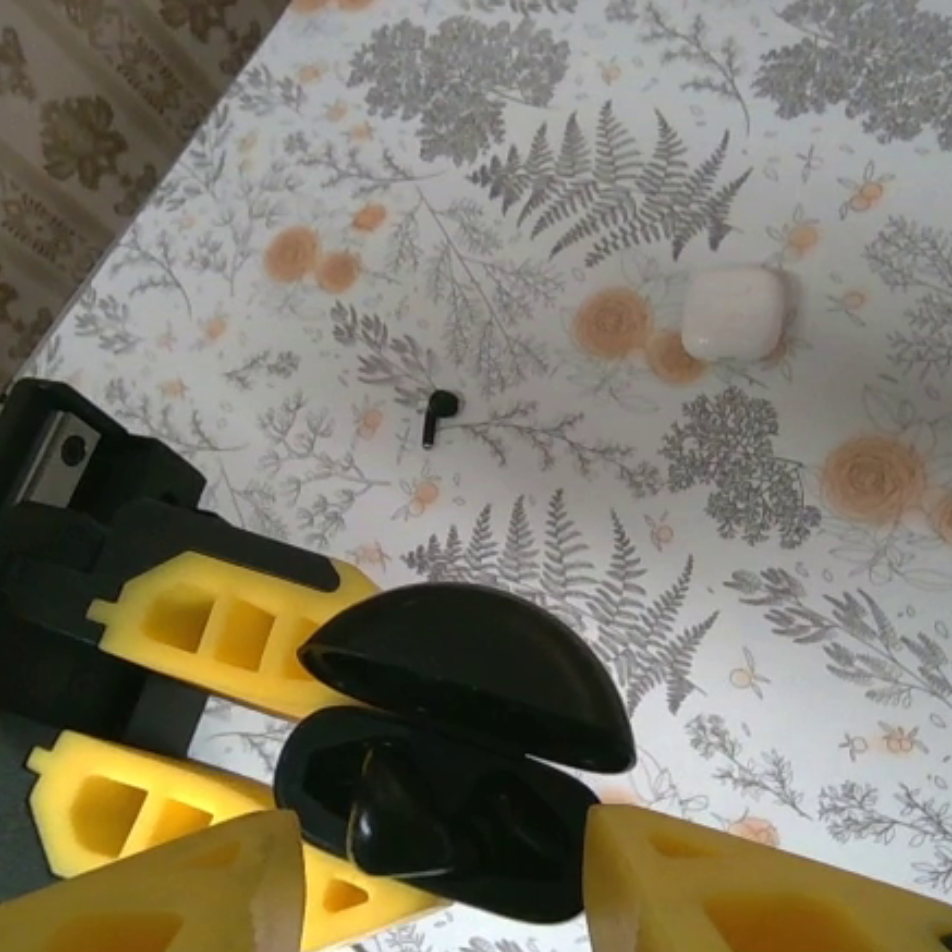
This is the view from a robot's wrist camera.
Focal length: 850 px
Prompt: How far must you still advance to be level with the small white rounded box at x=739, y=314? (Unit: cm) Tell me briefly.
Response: 33 cm along the approach axis.

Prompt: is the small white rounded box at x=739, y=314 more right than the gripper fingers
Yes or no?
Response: Yes.

